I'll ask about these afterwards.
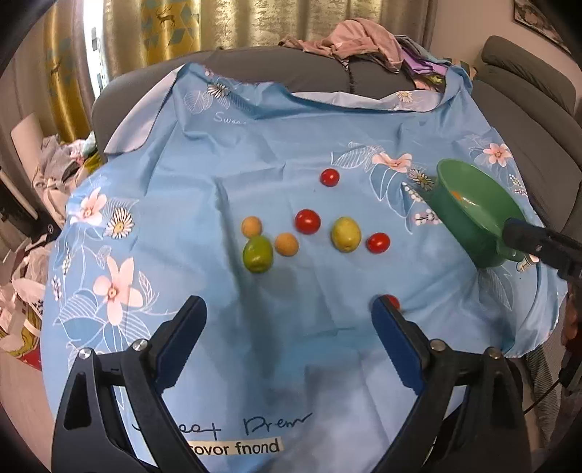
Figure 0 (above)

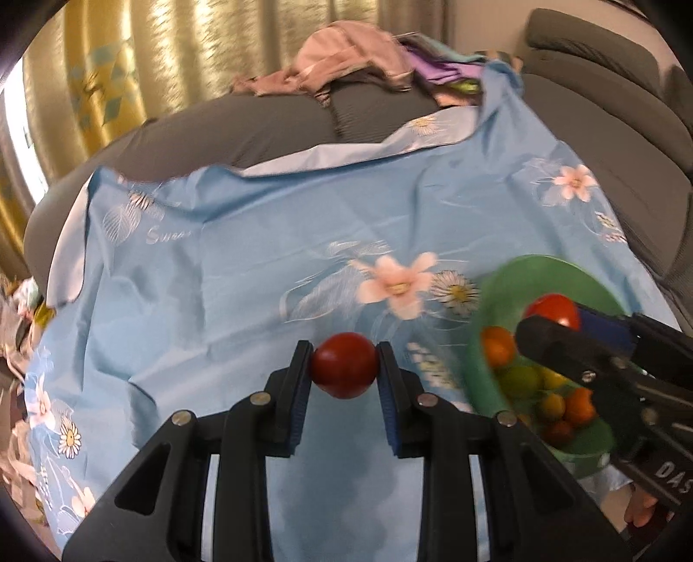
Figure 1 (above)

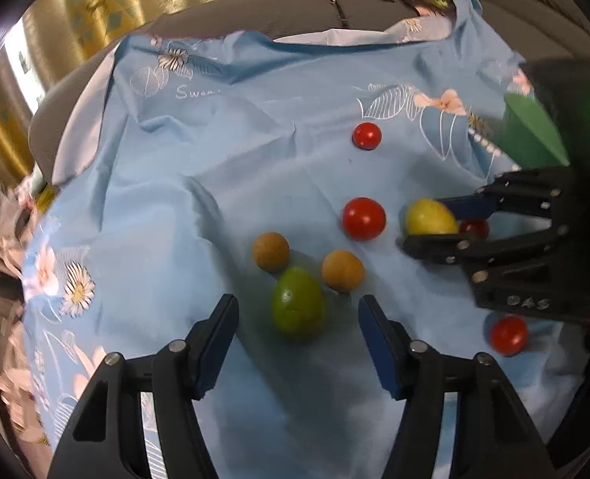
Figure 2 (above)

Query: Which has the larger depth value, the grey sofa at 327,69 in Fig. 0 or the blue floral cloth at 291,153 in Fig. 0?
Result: the grey sofa
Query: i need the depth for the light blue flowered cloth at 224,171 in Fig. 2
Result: 19.7 centimeters
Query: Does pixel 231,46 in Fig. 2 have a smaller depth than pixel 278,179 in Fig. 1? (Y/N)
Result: Y
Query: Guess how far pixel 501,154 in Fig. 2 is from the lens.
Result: 16.2 centimeters
